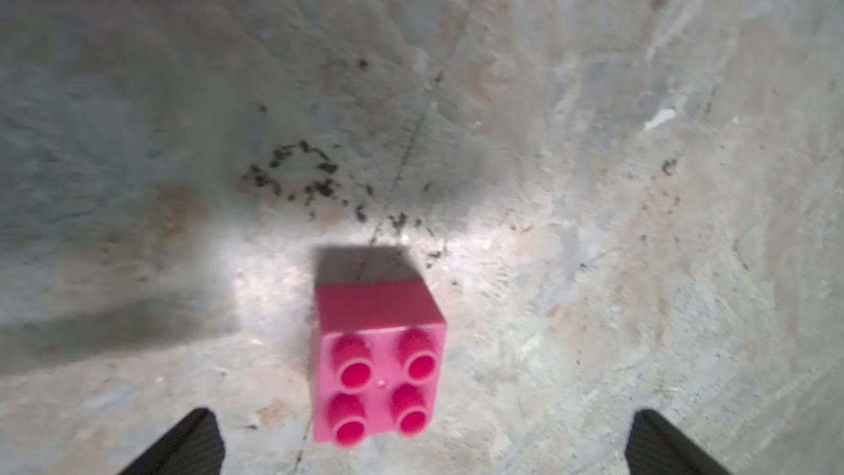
Could you estimate how far the pink brick is from the camera?
Answer:
10.9 cm.
Does the pink brick measure less than 1.3 cm from side to side? Return a boolean.
Answer:
False
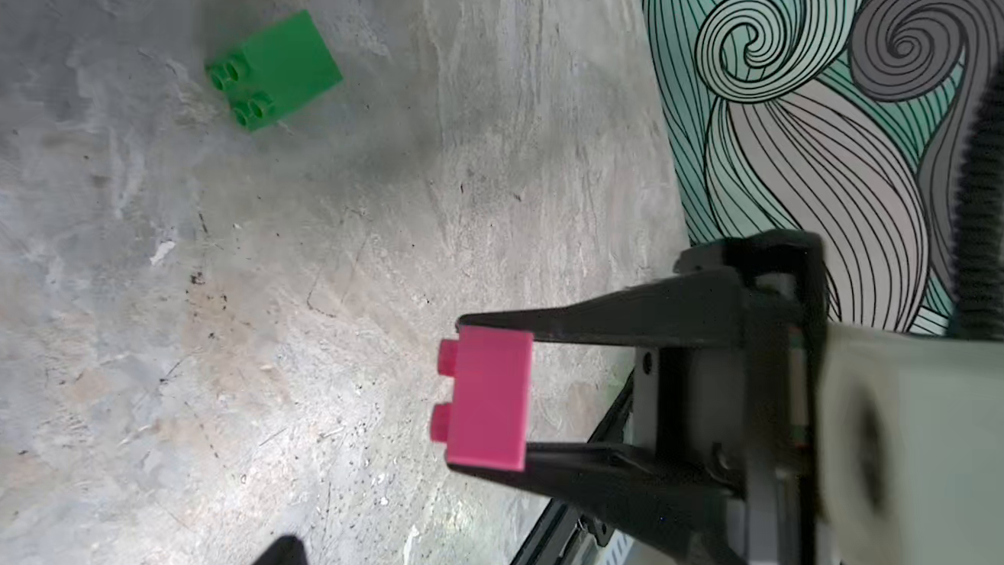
Could you estimate how far the green brick located at x=275, y=72 is from the camera?
Answer:
22.4 cm.
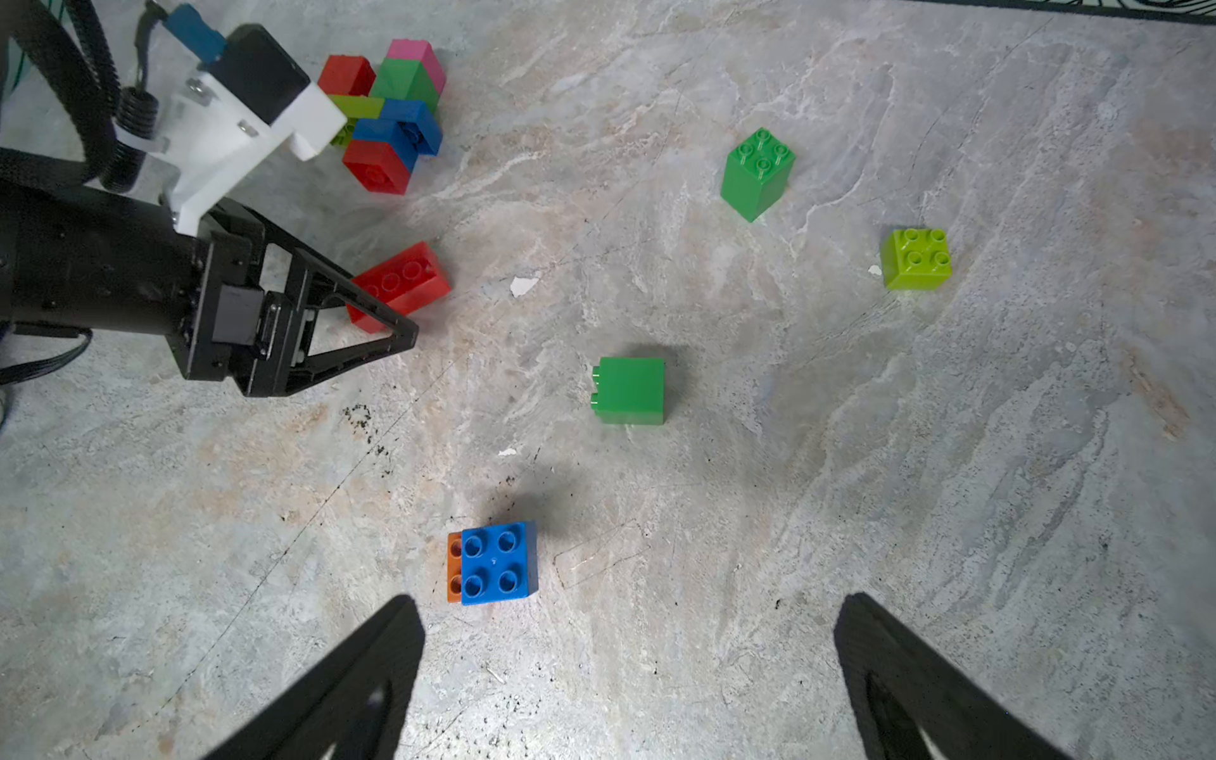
Could you estimate how far the blue brick is from the camera?
Answer:
20.4 cm.
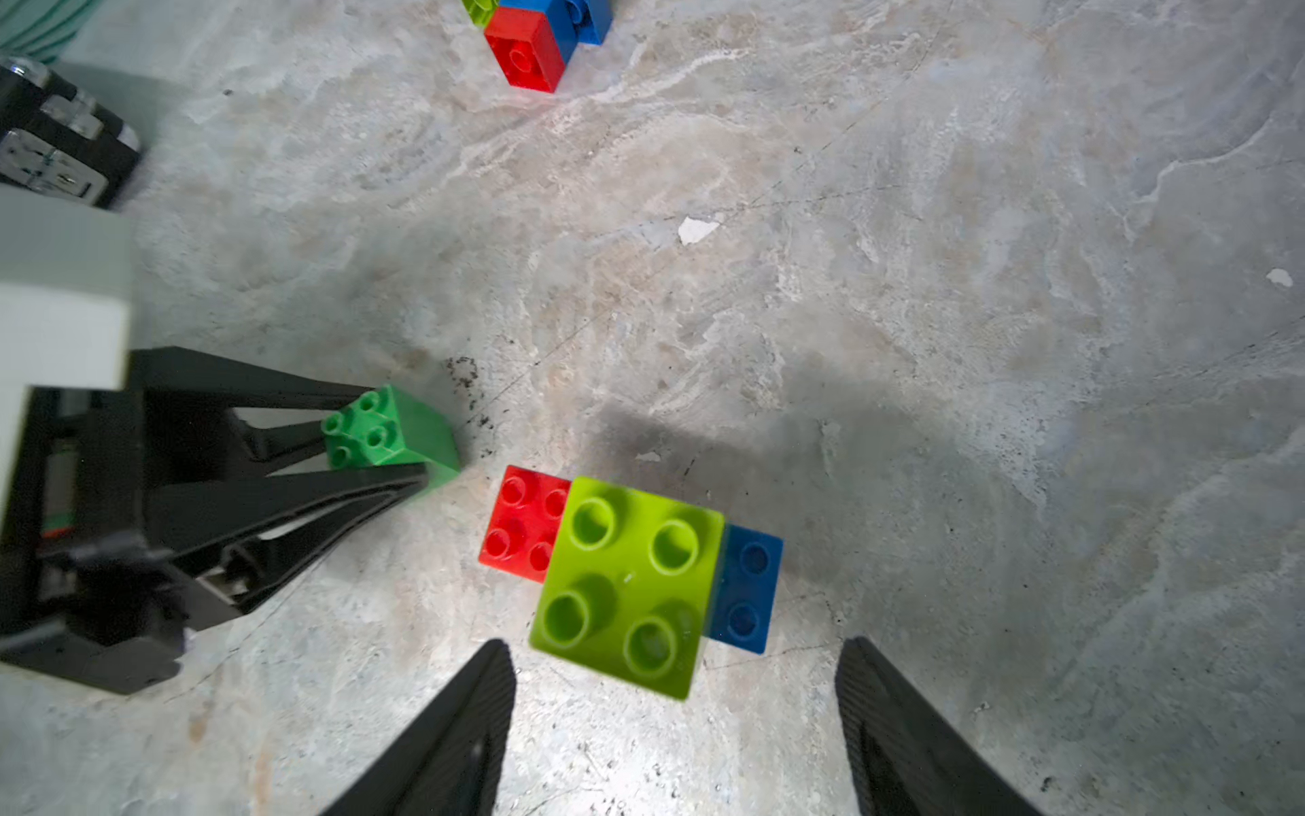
Could you estimate how far the blue brick located at x=747, y=587 is from the camera?
Answer:
13.9 cm.
